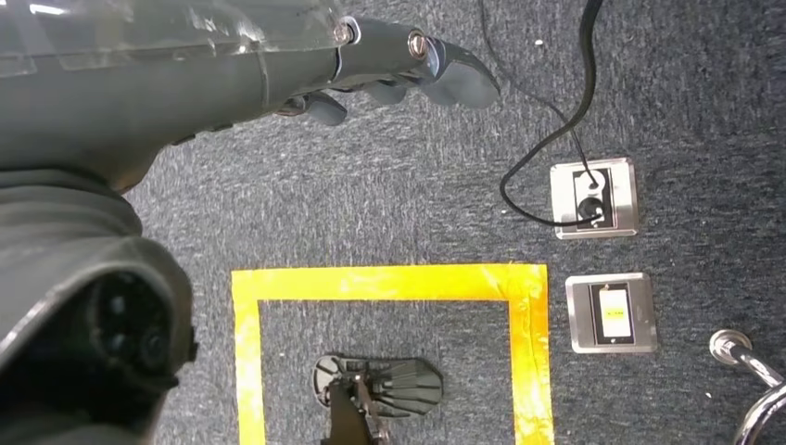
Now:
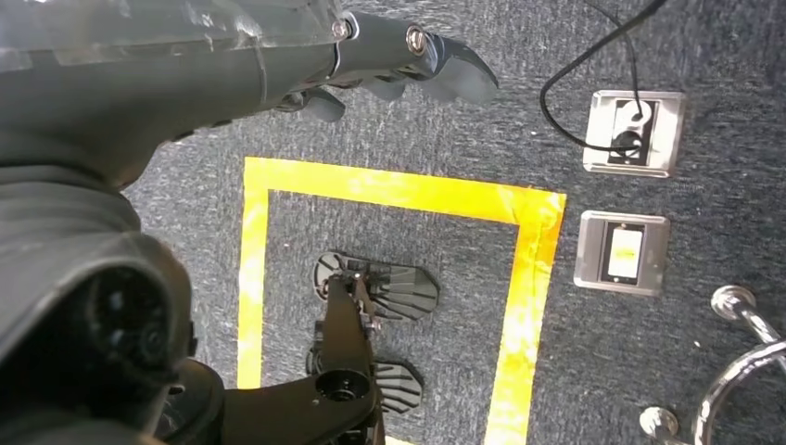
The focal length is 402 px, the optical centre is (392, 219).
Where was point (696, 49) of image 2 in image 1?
[630, 119]
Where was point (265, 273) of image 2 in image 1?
[263, 386]
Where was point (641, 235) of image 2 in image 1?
[626, 292]
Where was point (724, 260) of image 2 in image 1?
[709, 305]
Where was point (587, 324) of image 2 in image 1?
[596, 391]
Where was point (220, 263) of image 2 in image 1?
[215, 384]
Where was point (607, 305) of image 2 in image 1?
[611, 368]
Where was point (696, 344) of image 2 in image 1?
[708, 395]
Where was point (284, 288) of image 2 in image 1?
[284, 401]
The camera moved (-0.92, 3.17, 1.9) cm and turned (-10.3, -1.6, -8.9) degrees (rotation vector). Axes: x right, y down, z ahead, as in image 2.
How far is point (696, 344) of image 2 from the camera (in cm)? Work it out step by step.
In image 1: (708, 395)
Lens distortion: small
With the camera's turn undone = (708, 395) rotated by (10.3, 1.6, 8.9) degrees = (679, 361)
Shift in x = 679 - 696 = -17 px
Pixels from centre = 679 - 392 = 287 px
Depth = (focal length · move right - pixels from centre · move ahead) / shift = (402 · (-0.92) - 287 · 1.9) / (-17) = (-369.84 - 545.3) / (-17) = -915.14 / (-17) = 53.8 cm
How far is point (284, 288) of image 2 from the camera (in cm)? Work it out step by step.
In image 1: (284, 401)
Lens distortion: small
With the camera's turn undone = (284, 401) rotated by (10.3, 1.6, 8.9) degrees = (282, 303)
Shift in y = 303 - 288 = 15 px
Pixels from centre = 303 - 219 = 84 px
Depth = (focal length · move down - pixels from centre · move ahead) / shift = (402 · 3.17 - 84 · 1.9) / 15 = (1274.34 - 159.6) / 15 = 1114.74 / 15 = 74.3 cm
